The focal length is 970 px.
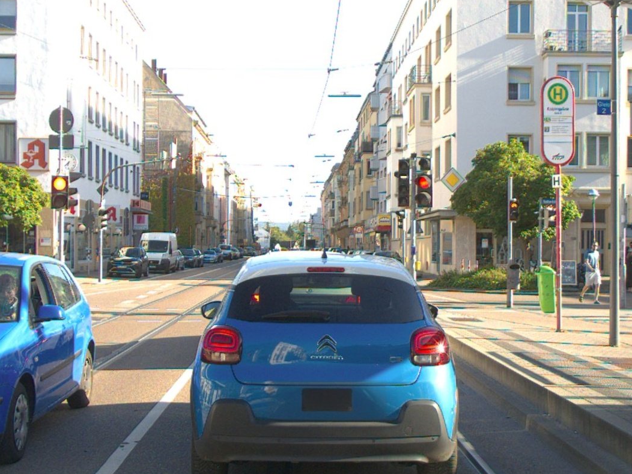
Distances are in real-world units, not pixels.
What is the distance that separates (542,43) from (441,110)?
705 cm

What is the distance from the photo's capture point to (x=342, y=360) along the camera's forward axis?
226 inches

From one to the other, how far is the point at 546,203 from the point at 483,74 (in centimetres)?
1218

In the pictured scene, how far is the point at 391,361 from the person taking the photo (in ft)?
19.0

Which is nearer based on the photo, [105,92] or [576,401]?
[576,401]

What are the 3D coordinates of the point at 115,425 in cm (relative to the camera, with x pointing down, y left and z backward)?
(155, 173, -835)

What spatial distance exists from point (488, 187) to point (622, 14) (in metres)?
25.6

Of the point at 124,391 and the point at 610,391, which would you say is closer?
the point at 610,391

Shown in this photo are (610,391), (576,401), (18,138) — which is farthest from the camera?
(18,138)

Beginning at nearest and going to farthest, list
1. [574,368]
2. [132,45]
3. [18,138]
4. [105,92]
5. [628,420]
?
[628,420] < [574,368] < [18,138] < [105,92] < [132,45]

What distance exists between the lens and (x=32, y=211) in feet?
132

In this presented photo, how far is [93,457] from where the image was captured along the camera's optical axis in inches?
275

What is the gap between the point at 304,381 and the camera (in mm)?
5737

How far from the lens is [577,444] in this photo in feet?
23.1

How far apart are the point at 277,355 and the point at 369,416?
25.2 inches

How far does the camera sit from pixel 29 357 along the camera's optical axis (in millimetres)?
7145

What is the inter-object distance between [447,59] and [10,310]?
45.7 metres

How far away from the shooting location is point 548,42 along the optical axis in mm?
48612

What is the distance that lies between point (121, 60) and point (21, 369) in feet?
202

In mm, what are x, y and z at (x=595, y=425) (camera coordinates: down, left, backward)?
(1360, -2113, -7304)

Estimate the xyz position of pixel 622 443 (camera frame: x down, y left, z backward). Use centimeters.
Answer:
(136, -212, -669)

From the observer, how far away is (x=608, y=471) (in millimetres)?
6313

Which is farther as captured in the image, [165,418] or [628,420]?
[165,418]
